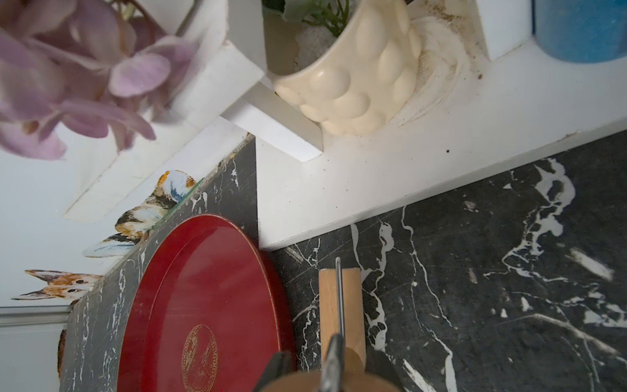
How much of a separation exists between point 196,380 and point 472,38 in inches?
9.16

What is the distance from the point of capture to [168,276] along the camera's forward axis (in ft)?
1.329

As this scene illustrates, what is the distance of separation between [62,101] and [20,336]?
2.793 ft

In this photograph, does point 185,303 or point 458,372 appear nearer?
point 458,372

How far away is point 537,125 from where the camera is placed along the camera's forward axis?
15.4 cm

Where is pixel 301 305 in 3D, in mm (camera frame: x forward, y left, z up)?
(248, 11, -91)

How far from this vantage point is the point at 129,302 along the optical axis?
0.467 m

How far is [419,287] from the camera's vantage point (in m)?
0.187

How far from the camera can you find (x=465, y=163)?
17.4cm

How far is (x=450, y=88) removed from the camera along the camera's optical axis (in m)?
0.192

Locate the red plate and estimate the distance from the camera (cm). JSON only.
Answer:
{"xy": [201, 297], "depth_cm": 34.8}

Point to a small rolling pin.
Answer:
(340, 302)

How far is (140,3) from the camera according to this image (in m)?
0.085

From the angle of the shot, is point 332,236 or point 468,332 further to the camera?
point 332,236

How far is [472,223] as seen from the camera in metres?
0.176

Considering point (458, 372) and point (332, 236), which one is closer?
point (458, 372)

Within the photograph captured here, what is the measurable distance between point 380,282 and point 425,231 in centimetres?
4.9

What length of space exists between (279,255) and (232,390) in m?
0.130

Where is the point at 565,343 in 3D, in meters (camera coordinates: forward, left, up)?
(0.135, -0.130, -0.071)
